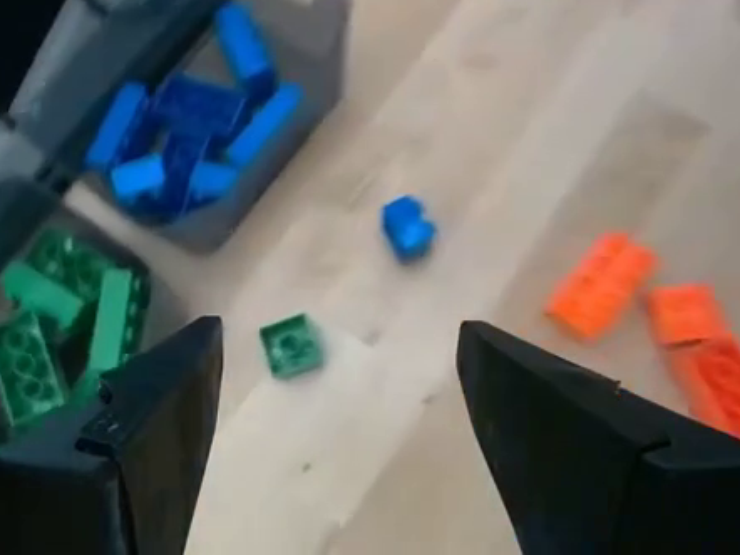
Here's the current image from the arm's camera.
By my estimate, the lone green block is 35cm from the camera.
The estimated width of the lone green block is 4cm.
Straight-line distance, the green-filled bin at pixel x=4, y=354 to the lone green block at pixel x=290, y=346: 18cm.
